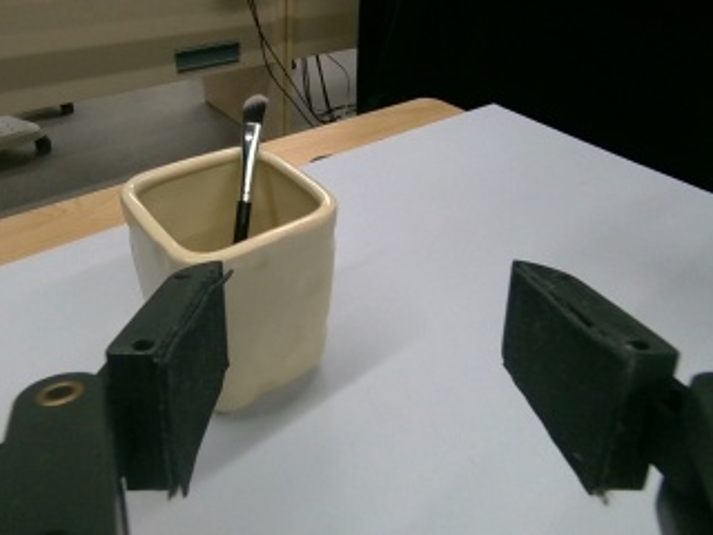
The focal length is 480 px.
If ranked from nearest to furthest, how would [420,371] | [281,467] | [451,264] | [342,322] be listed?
[281,467] → [420,371] → [342,322] → [451,264]

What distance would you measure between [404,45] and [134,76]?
758 mm

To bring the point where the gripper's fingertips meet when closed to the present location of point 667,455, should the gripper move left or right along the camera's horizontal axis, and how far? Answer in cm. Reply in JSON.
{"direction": "right", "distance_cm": 4.2}

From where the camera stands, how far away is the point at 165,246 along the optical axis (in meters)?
0.181

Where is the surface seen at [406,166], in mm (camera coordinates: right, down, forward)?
(48, -99, 476)

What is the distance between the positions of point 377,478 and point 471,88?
1.280m

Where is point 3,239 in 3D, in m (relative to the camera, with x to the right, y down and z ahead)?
(-0.284, -0.022, 0.362)

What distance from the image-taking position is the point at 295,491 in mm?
222

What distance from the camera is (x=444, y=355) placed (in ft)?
0.970

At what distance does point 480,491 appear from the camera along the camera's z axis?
232 millimetres

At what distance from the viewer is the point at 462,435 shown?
0.255 meters

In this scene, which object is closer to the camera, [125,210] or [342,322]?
[125,210]

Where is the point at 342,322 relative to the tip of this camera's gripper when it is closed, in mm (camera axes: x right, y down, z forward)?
(-11, 28, 195)

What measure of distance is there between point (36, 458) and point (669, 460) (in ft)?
0.266

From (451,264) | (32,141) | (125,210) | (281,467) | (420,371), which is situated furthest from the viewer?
(32,141)

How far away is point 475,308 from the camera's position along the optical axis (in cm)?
33.1

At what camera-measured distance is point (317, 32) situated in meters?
1.599

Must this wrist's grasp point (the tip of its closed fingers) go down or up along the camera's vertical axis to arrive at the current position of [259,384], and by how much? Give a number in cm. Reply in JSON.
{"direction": "down", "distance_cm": 5.3}

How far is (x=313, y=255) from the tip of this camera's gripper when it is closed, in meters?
0.101

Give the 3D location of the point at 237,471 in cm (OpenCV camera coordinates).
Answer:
(-5.7, 9.7, 22.5)

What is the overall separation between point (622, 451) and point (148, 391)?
7.0cm

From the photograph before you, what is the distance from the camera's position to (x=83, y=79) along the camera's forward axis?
1.194 meters

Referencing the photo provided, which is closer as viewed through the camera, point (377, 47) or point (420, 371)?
point (420, 371)

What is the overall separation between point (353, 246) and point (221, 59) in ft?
4.252

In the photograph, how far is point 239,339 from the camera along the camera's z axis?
20.9cm

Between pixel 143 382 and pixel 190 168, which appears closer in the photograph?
pixel 143 382

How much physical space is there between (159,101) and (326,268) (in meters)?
2.119
